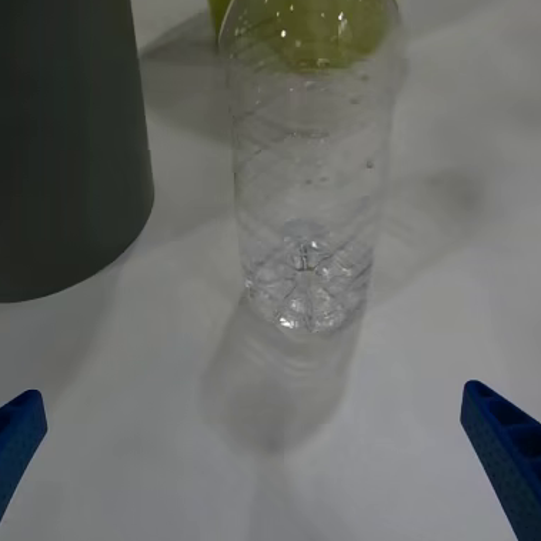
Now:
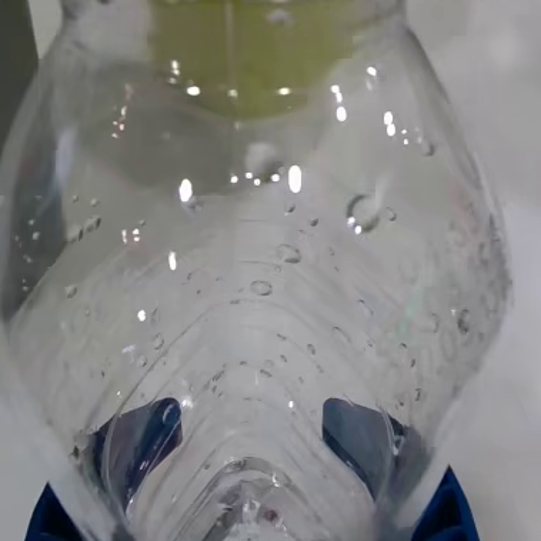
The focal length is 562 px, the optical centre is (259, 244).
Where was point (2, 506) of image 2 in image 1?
[118, 459]
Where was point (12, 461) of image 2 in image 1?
[125, 410]
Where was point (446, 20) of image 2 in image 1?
out of view
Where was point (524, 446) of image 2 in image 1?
out of view
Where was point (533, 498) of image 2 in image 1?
out of view
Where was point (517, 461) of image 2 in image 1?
out of view
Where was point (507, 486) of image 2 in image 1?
out of view
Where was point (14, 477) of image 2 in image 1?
[130, 426]
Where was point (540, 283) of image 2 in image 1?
out of view
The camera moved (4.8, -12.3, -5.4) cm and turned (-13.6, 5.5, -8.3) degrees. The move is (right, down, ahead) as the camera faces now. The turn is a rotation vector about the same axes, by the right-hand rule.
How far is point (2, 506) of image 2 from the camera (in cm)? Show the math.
Same point in image 1: (118, 459)
Lens distortion: small
With the camera's turn undone = (118, 459) rotated by (13.6, -5.5, 8.3) degrees = (49, 295)
Shift in y = 295 - 506 = -211 px
Pixels from centre = 295 - 244 = 51 px
Depth = (focal length * move down - pixels from centre * move ahead) / shift = (562 * (-12.3) - 51 * (-5.4)) / (-211) = (-6912.6 - (-275.4)) / (-211) = -6637.2 / (-211) = 31.5 cm
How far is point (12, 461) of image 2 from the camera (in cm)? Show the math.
Same point in image 1: (125, 410)
Lens distortion: small
With the camera's turn undone = (125, 410) rotated by (13.6, -5.5, 8.3) degrees = (59, 251)
Shift in y = 251 - 461 = -210 px
Pixels from centre = 251 - 244 = 7 px
Depth = (focal length * move down - pixels from centre * move ahead) / shift = (562 * (-12.3) - 7 * (-5.4)) / (-210) = (-6912.6 - (-37.8)) / (-210) = -6874.8 / (-210) = 32.7 cm
